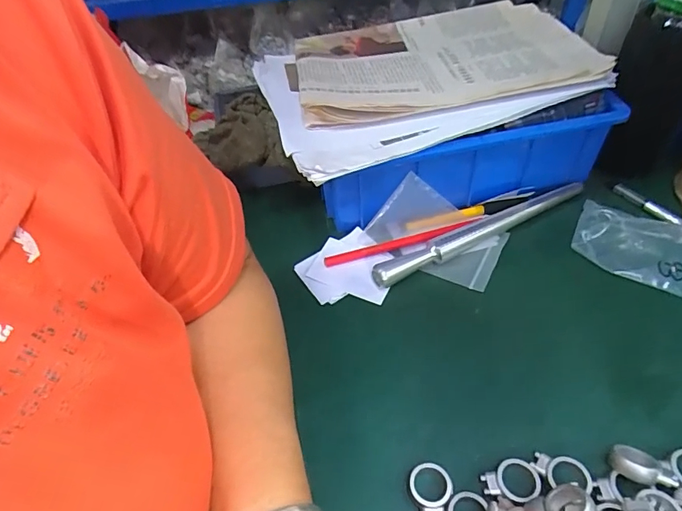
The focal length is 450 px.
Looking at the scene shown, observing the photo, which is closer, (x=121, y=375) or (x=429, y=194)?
(x=121, y=375)

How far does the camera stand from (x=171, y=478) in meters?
0.19

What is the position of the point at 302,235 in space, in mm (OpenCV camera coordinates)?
(-39, -20, 458)

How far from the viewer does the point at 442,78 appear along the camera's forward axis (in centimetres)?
45.0

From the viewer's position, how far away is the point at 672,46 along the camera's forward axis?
15.18 inches

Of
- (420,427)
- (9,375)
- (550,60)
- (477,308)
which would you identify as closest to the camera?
(9,375)

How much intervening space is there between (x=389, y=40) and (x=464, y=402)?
420 mm

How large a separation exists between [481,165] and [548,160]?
66 mm

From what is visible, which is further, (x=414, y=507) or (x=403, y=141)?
(x=403, y=141)

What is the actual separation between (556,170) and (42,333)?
43.9cm

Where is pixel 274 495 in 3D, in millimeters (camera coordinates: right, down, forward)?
(-30, 107, 200)

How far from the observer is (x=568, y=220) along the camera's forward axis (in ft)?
1.46

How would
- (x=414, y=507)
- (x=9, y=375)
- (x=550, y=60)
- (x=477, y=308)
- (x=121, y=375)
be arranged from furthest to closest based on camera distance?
(x=550, y=60) → (x=477, y=308) → (x=414, y=507) → (x=121, y=375) → (x=9, y=375)

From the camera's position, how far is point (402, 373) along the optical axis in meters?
0.34

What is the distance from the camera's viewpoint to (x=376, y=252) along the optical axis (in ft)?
1.39

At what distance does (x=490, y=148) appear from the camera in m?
0.41

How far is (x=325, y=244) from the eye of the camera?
1.422ft

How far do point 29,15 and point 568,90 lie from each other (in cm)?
40.4

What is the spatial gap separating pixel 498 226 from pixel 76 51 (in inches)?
14.32

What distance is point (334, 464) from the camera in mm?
298

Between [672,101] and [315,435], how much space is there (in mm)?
433

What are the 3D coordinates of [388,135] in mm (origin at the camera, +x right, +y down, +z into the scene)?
(44, -110, 410)

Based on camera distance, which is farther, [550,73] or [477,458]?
[550,73]
